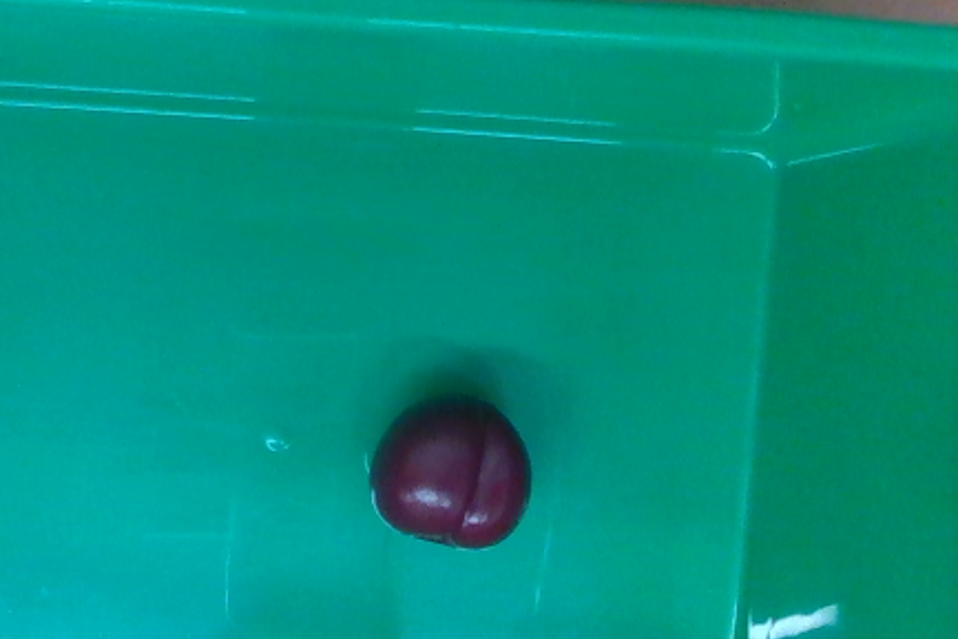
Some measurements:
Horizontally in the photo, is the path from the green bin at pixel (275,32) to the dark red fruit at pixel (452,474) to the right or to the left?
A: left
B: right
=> B
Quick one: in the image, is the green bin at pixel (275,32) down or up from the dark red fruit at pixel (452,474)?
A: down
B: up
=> B
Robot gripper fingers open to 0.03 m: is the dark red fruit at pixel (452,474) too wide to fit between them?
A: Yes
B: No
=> A
